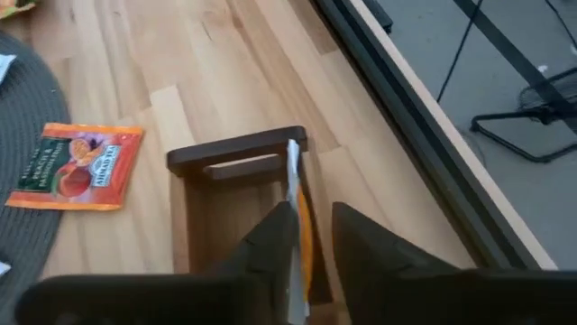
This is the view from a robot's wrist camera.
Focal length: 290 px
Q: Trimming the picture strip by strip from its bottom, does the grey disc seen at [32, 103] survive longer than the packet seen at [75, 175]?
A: yes
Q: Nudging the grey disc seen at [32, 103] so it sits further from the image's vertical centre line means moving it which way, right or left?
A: left
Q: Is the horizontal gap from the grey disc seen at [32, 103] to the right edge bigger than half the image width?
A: yes
